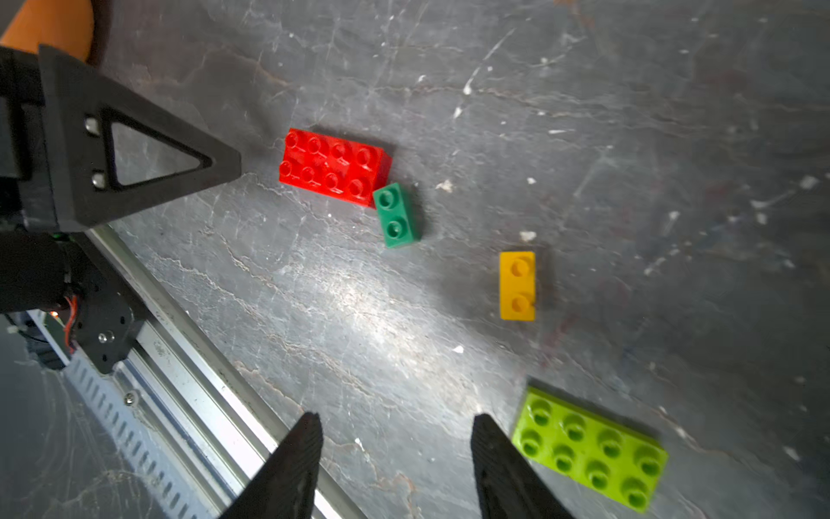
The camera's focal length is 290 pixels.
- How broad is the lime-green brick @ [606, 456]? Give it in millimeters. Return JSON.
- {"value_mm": 33}
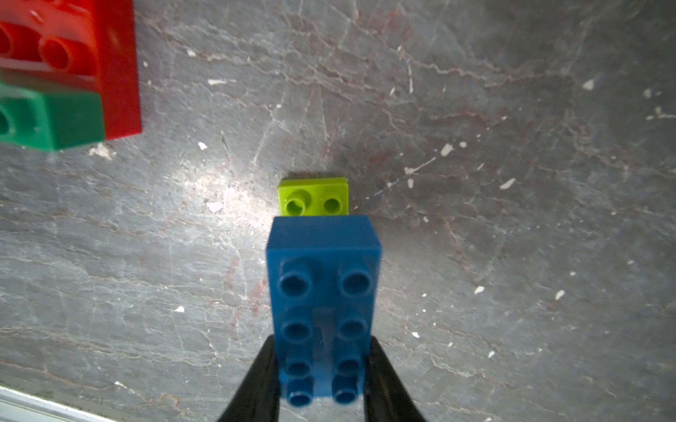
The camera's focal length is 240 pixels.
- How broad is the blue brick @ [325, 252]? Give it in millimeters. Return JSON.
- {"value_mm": 31}
